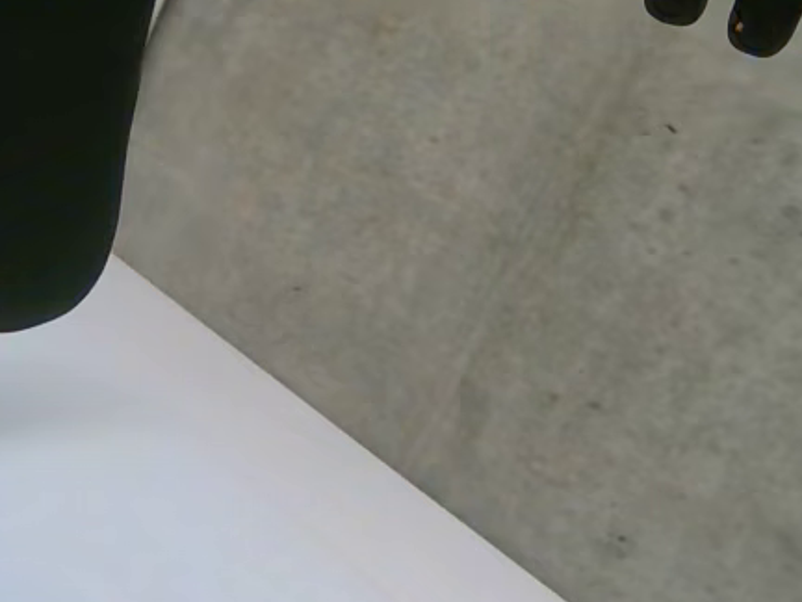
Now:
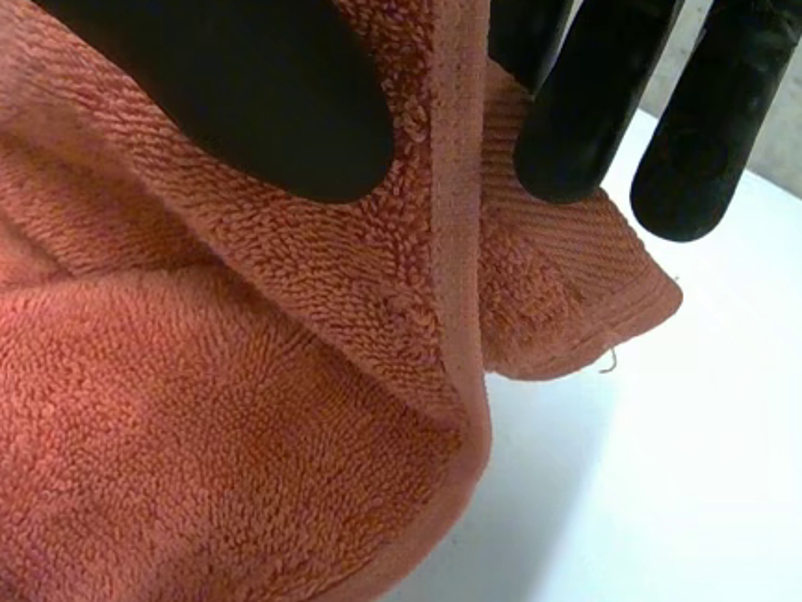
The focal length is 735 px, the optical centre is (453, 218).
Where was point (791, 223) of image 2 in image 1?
out of view
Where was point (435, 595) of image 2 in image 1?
out of view
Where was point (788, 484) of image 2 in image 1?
out of view
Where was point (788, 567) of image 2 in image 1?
out of view
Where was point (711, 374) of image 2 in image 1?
out of view
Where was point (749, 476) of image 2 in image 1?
out of view
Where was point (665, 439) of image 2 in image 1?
out of view
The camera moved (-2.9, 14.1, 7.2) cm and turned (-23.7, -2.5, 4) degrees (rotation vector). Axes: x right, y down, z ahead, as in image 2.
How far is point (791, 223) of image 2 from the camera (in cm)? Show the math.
In image 1: out of view, so can't triangulate
Estimated depth ≈ 56.6 cm
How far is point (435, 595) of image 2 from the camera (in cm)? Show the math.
In image 1: out of view, so can't triangulate
Estimated depth ≈ 23.3 cm
